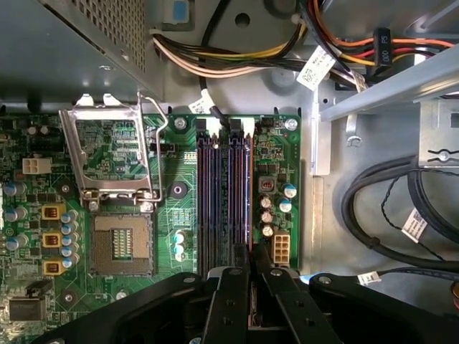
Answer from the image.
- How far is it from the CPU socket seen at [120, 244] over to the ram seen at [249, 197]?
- about 9.3 cm
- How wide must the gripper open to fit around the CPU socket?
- about 4.0 cm
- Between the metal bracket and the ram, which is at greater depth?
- the ram
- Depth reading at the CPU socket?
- about 18.8 cm
